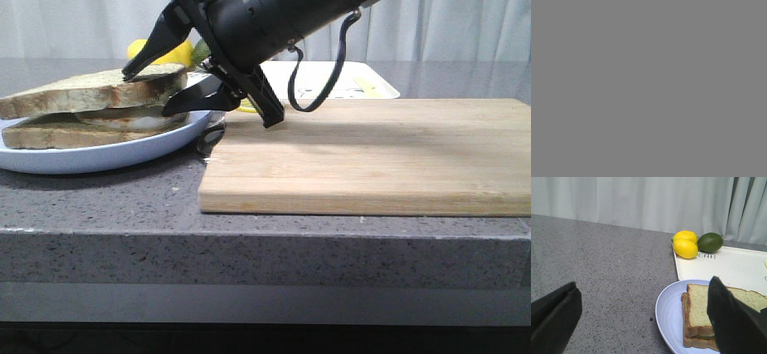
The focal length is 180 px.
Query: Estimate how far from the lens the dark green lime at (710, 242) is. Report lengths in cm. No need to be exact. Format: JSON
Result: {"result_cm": 58}
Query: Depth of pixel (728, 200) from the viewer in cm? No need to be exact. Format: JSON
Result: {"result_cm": 66}
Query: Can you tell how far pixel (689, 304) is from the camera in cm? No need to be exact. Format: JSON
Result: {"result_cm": 32}
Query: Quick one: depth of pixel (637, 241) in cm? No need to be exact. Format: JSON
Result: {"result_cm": 63}
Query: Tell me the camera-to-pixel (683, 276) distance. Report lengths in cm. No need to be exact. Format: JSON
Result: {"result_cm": 47}
